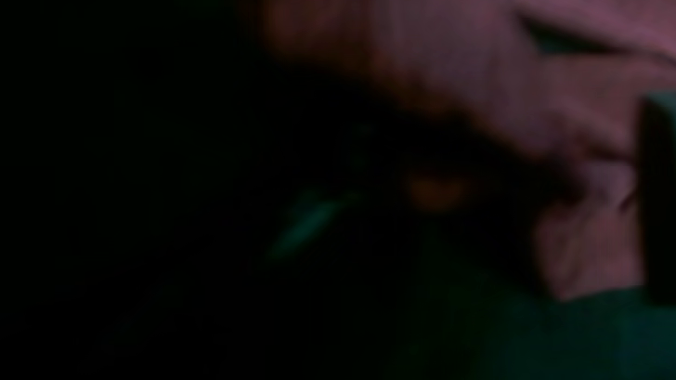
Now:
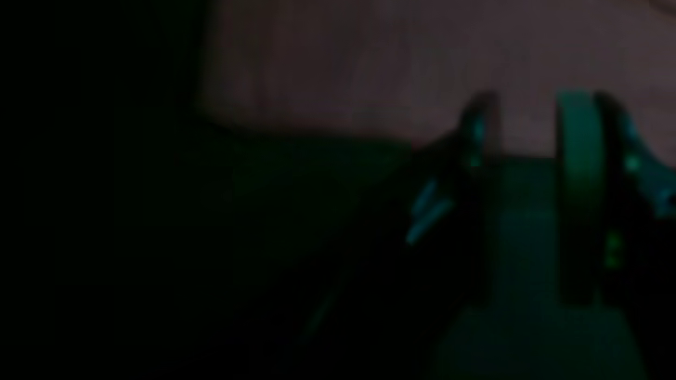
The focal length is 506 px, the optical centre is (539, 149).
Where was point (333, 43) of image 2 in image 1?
out of view
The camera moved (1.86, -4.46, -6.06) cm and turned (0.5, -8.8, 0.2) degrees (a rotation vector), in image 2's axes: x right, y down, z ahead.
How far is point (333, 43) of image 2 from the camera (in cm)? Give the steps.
Match in image 1: out of view, so can't triangulate
Estimated depth: about 15.9 cm
